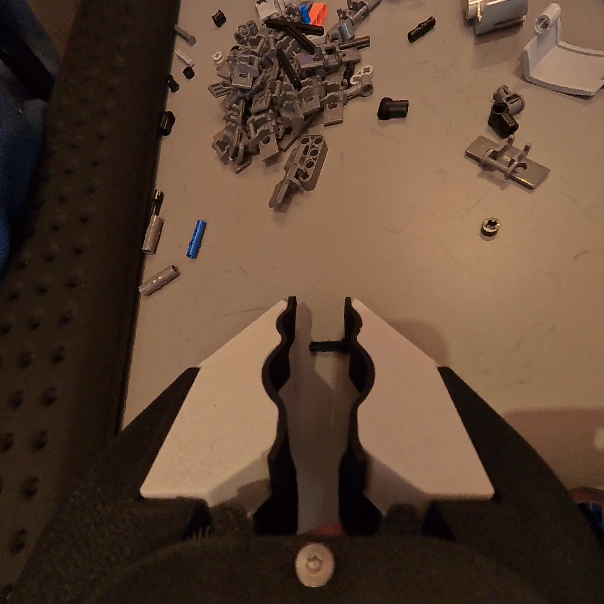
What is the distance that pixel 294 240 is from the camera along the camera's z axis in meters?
0.188

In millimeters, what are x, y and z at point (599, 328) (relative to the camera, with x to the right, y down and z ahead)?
(116, 11, 124)

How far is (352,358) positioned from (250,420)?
0.040 meters

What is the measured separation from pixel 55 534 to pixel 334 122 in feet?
0.717

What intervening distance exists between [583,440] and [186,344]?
183mm

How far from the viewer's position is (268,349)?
10.1 cm

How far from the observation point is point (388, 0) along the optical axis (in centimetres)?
23.4

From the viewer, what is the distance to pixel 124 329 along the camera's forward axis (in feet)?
0.637

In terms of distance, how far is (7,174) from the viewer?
23.0cm

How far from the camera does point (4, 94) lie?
239 millimetres

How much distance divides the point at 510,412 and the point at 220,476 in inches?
4.53

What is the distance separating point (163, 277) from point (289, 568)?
0.595 ft

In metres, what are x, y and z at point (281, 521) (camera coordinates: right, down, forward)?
(-0.008, 0.094, 0.134)

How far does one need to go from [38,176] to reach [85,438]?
19.2 cm

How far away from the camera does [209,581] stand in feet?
0.146

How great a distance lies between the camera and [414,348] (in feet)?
0.327

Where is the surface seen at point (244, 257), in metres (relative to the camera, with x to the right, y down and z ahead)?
(-0.032, -0.024, 0.195)

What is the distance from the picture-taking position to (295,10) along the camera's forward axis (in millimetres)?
249
